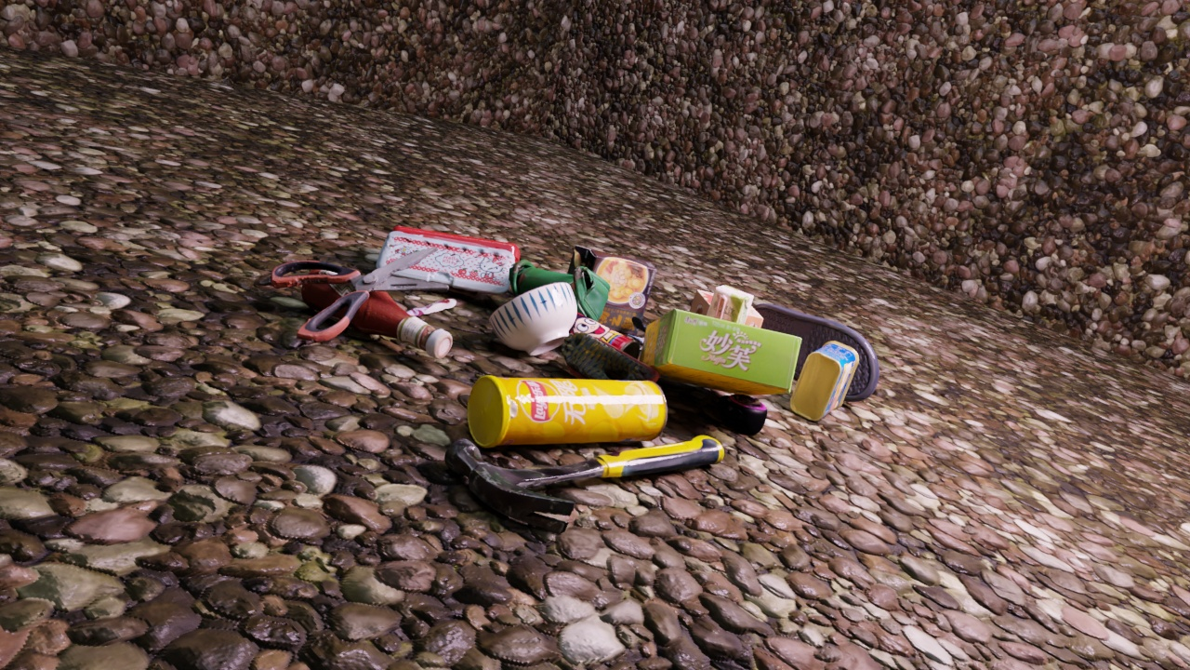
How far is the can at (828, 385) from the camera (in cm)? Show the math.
Opposite edges: (841, 342), (809, 420)
True size ~ 12.0 cm
Size in the image = sqrt((841 - 809)**2 + (420 - 342)**2) = 84 px
Focal length ~ 850 px
Depth = focal length * true size / size in the image = 850 * 12.0 / 84 = 121.4 cm
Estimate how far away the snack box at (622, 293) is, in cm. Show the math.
Opposite edges: (568, 269), (650, 290)
True size ~ 13.2 cm
Size in the image = sqrt((650 - 568)**2 + (290 - 269)**2) = 85 px
Depth = focal length * true size / size in the image = 850 * 13.2 / 85 = 132.0 cm
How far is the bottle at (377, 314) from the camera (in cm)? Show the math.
Opposite edges: (301, 297), (452, 336)
True size ~ 18.8 cm
Size in the image = sqrt((452 - 301)**2 + (336 - 297)**2) = 156 px
Depth = focal length * true size / size in the image = 850 * 18.8 / 156 = 102.4 cm
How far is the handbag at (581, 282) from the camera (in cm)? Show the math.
Opposite edges: (511, 268), (607, 299)
True size ~ 14.7 cm
Size in the image = sqrt((607 - 511)**2 + (299 - 268)**2) = 101 px
Depth = focal length * true size / size in the image = 850 * 14.7 / 101 = 123.7 cm
